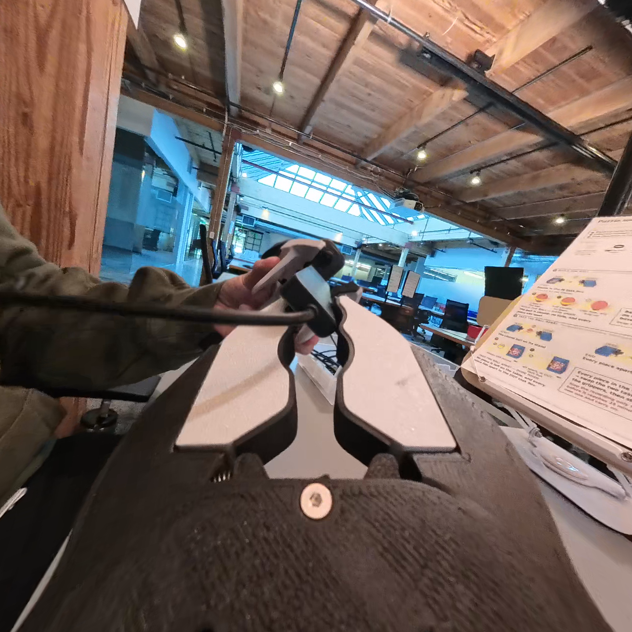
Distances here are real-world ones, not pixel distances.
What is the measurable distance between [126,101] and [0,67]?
5135 millimetres

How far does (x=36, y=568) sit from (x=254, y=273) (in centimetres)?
26.4

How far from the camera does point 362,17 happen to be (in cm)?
246.2

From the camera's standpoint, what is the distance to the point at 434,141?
4.383m

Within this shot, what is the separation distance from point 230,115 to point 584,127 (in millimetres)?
5089

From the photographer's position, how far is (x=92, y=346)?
0.949 feet

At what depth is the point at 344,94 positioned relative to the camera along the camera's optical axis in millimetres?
3761

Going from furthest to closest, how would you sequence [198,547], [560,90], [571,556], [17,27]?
[560,90]
[17,27]
[571,556]
[198,547]

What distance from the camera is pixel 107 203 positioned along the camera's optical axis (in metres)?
0.802

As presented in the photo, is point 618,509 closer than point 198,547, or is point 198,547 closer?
point 198,547

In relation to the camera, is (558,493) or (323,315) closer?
(323,315)

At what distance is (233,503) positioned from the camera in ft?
0.162

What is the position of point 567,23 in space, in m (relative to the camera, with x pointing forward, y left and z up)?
(1.996, -1.897, 2.204)

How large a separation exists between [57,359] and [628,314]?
0.759 meters

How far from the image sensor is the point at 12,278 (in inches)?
11.02

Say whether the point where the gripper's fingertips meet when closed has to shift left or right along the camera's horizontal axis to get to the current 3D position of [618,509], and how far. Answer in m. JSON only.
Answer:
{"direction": "right", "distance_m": 0.422}

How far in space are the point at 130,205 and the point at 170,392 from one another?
5.972 m

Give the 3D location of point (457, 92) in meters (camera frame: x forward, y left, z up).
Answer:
(2.961, -1.579, 2.501)

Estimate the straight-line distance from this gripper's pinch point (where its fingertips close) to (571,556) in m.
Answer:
0.393

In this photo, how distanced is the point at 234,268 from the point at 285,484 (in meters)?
3.340

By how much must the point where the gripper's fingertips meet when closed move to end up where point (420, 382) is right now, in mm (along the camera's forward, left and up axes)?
(-64, -31, -28)

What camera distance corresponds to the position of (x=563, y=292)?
0.488 metres

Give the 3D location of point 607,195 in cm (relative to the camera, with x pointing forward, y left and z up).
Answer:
(72.5, -79.8, 32.9)

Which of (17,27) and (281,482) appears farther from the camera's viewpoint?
(17,27)

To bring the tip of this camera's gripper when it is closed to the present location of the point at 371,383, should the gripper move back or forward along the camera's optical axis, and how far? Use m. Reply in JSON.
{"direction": "back", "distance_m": 0.065}

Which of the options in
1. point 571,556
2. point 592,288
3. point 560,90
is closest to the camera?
point 571,556

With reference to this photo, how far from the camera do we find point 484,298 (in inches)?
80.71
